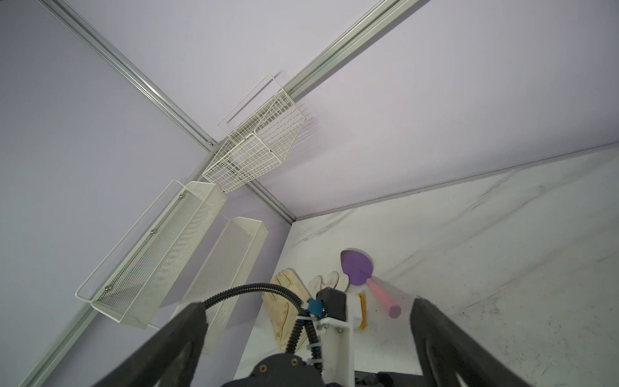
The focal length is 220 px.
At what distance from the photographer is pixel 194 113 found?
0.681 meters

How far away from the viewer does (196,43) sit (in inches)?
19.79

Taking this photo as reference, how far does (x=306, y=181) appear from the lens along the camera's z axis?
2.447ft

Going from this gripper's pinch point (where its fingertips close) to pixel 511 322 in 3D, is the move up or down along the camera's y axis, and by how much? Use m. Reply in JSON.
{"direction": "down", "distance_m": 0.136}

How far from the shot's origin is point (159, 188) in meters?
0.626

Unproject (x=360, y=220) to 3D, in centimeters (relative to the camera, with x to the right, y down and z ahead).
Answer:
(16.4, 9.3, 64.9)

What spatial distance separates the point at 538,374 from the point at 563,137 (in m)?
0.371

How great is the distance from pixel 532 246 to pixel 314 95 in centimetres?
47.9

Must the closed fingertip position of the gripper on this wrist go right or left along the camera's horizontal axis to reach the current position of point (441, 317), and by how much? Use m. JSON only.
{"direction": "right", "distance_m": 0.050}

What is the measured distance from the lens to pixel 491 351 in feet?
1.033

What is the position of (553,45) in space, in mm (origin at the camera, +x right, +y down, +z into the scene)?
(362, -194, 317)

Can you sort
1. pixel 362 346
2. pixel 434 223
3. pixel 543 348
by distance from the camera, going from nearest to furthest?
pixel 543 348 → pixel 362 346 → pixel 434 223

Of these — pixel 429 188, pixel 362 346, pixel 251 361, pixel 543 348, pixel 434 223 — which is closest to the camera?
pixel 543 348

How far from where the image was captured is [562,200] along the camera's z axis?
36.4 cm

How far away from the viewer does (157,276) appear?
456 mm

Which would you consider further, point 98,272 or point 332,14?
point 98,272

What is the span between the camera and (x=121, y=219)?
55.0cm

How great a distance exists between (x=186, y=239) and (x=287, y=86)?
1.347 feet

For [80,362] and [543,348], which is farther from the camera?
[80,362]

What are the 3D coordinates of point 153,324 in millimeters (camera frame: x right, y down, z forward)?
(-381, 323, 544)

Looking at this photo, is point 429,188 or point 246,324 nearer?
point 429,188

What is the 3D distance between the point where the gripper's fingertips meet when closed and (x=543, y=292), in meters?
0.421

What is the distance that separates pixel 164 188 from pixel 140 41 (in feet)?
1.182

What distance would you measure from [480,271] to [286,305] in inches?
18.75

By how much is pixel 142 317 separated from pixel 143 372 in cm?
50.8

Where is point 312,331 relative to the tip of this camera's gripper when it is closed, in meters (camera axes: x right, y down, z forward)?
(0.008, 0.092, 0.136)

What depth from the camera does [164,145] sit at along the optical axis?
661 mm
